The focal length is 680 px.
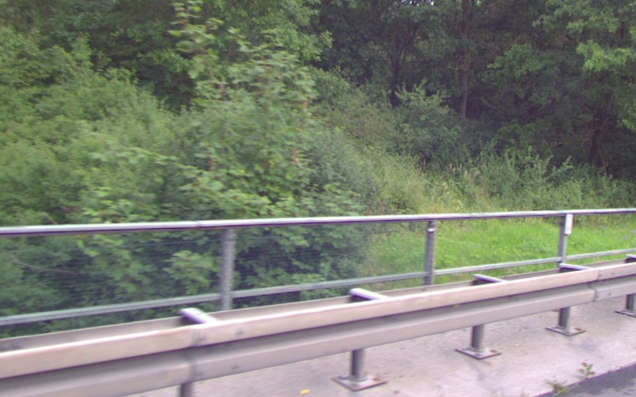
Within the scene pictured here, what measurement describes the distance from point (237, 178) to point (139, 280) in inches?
58.5

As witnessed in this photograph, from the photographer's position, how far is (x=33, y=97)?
14882 mm

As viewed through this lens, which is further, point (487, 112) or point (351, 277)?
point (487, 112)

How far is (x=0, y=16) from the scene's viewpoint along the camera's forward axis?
15.5 m

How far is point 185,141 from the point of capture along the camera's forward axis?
9.50 m

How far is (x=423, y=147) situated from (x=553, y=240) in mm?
8932

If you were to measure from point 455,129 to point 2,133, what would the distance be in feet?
50.4

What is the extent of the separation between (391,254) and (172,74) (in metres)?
7.11

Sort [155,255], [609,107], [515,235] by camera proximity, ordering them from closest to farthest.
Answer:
1. [155,255]
2. [515,235]
3. [609,107]

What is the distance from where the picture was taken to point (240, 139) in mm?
8058

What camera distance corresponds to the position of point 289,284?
7.81 meters

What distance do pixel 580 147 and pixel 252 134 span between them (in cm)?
1781

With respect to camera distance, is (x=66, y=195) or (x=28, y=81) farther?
(x=28, y=81)

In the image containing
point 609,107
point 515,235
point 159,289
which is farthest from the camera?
point 609,107

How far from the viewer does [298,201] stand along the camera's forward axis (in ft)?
24.6

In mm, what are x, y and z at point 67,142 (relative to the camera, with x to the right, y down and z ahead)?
(-3964, -855, 10897)

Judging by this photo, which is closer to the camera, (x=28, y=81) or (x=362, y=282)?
(x=362, y=282)

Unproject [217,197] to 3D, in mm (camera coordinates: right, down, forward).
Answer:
(-1042, -18, 7068)

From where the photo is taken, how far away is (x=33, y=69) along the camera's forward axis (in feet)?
49.7

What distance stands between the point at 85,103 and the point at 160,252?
21.3ft

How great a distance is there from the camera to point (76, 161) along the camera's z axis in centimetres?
960

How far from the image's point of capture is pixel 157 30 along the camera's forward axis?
14.8 metres

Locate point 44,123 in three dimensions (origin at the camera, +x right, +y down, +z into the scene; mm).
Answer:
(-4900, -1305, 12365)
